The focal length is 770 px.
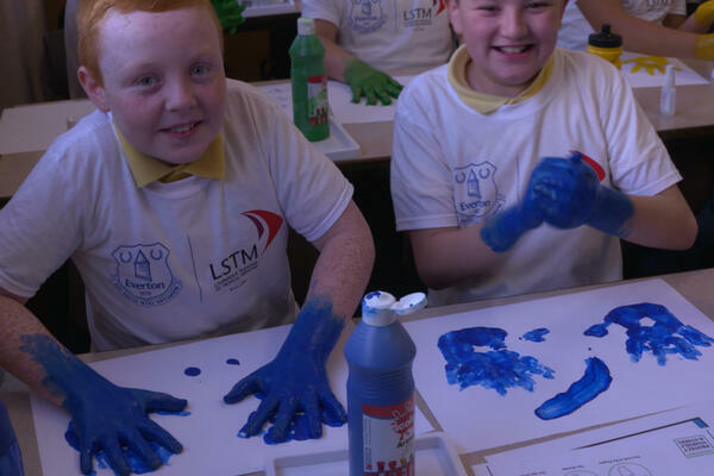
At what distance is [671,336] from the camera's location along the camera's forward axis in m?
1.17

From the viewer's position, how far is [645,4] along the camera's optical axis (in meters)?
2.55

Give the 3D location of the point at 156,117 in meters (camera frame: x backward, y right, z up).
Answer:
(-1.10, -0.29, 0.17)

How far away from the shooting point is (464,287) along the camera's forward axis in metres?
1.48

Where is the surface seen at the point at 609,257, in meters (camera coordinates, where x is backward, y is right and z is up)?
(-1.52, 0.50, -0.04)

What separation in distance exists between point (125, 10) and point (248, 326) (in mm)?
574

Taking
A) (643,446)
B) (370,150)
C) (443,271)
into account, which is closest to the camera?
(643,446)

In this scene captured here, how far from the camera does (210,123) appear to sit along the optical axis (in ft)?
3.77

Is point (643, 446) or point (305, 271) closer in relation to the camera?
point (643, 446)

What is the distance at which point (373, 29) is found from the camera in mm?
2438

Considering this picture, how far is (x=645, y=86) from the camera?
2105mm

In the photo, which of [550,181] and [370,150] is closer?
[550,181]

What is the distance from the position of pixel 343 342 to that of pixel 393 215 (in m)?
0.92

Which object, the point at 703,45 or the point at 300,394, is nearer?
the point at 300,394

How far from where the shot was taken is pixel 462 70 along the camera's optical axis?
1.48 m

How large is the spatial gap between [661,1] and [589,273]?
148 cm

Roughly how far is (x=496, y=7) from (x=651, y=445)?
780 mm

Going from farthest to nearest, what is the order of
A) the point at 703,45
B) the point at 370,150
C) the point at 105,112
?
the point at 703,45 → the point at 370,150 → the point at 105,112

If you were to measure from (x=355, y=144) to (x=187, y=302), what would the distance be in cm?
66

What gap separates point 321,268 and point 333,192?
0.44ft

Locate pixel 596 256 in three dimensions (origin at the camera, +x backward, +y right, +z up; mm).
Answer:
(-1505, 466, -36)

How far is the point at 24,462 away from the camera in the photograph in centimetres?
96

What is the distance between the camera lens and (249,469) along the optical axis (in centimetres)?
94
